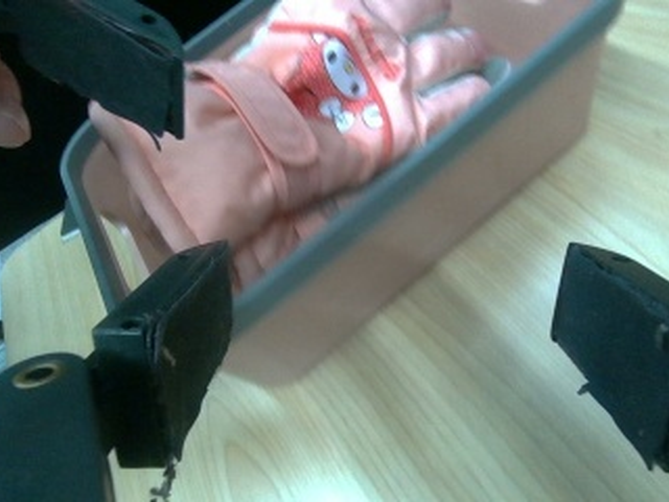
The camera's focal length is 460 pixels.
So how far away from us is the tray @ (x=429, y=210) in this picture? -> 0.202 metres
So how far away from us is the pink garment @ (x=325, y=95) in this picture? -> 0.221 metres
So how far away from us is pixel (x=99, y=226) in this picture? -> 0.238 metres
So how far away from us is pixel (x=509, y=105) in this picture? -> 0.178 metres
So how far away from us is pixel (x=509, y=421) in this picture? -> 0.193 metres
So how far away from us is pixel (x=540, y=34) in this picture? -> 0.254 metres
